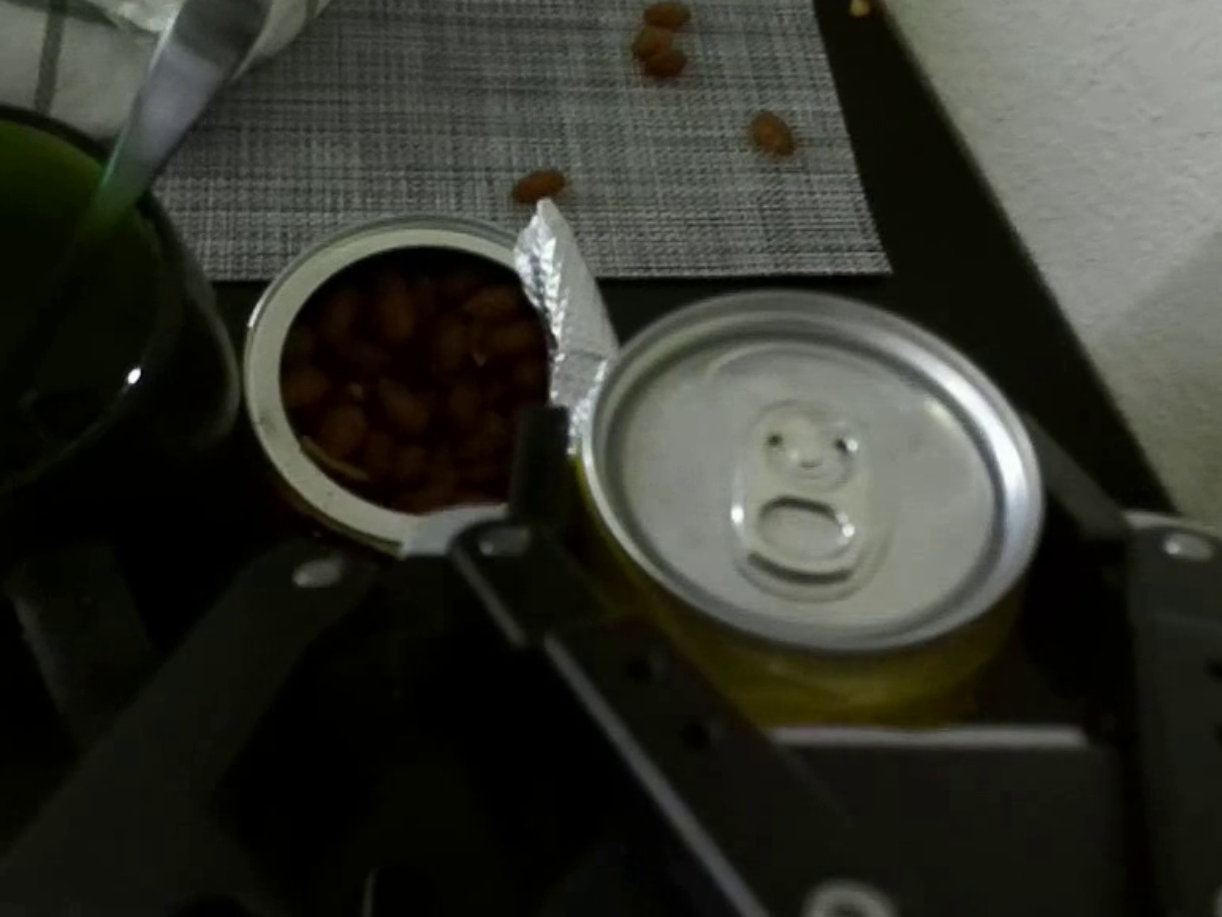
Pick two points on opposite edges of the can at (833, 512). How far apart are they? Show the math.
True size ~ 6.0 cm
Edge pixels: (649, 328), (985, 664)
Size in pixels = sqrt((985 - 649)**2 + (664 - 328)**2) = 475 px
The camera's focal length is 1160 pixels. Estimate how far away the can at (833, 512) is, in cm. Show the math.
Distance from the camera = focal length * true size / size in pixels = 1160 * 6.0 / 475 = 14.7 cm
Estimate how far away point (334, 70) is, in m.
0.382
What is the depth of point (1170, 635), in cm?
10.0
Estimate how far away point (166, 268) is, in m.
0.214
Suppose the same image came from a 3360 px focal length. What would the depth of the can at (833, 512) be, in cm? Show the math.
Distance from the camera = focal length * true size / size in pixels = 3360 * 6.0 / 475 = 42.4 cm
